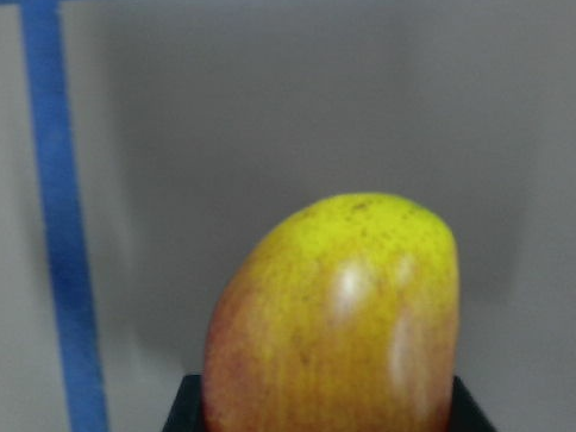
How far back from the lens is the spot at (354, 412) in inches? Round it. 5 inches
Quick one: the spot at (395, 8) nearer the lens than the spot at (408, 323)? no
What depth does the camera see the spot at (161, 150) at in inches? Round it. 6 inches
